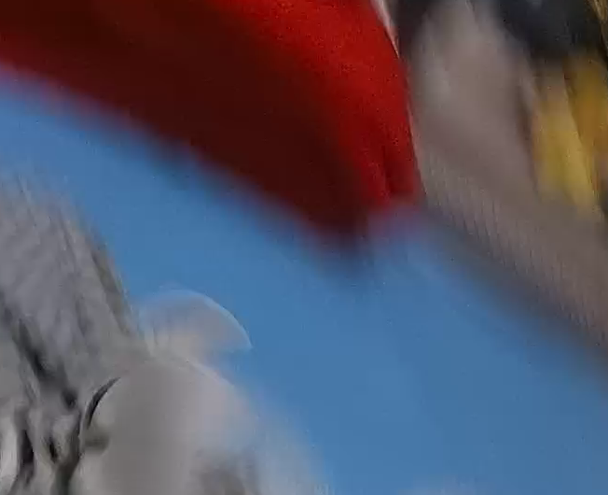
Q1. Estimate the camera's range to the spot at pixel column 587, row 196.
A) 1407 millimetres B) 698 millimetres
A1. A

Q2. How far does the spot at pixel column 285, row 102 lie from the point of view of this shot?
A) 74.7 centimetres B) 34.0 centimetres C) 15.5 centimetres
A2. A

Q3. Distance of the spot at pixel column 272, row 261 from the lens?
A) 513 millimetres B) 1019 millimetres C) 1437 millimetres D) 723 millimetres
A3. D

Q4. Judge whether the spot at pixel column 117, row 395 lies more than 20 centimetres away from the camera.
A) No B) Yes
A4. B

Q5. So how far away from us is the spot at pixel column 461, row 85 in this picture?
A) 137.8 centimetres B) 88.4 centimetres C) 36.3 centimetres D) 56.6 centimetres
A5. A

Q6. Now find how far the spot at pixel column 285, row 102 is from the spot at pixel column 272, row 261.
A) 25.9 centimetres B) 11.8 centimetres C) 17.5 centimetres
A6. C

